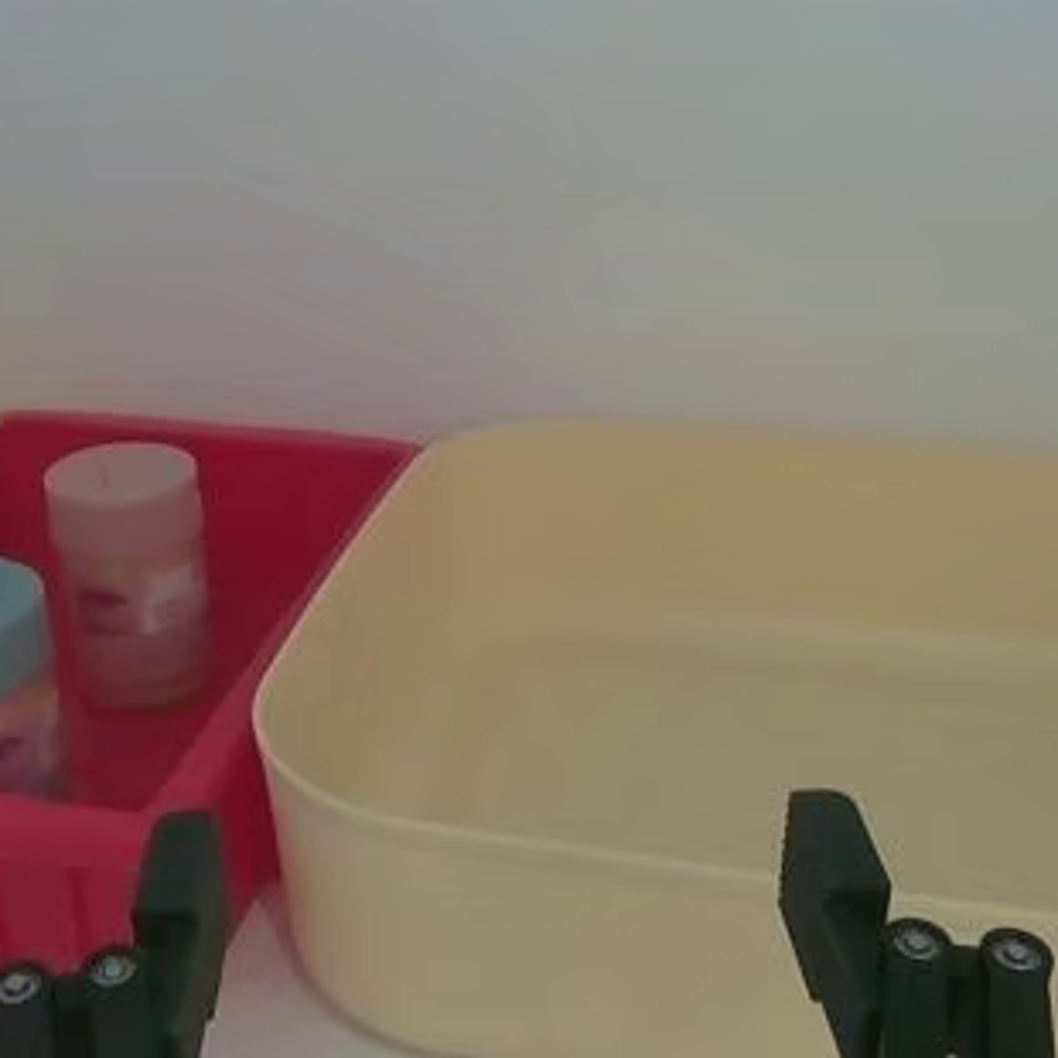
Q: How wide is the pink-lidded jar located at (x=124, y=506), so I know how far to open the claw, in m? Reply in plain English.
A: A grasp on the pink-lidded jar located at (x=124, y=506) requires a jaw opening of about 0.045 metres.
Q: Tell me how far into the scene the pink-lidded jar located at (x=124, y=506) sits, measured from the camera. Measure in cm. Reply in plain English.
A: The pink-lidded jar located at (x=124, y=506) lies at roughly 42.3 centimetres from the camera.
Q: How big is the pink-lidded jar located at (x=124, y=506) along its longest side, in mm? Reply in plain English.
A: Lengthwise, the pink-lidded jar located at (x=124, y=506) comes in at around 87 millimetres.
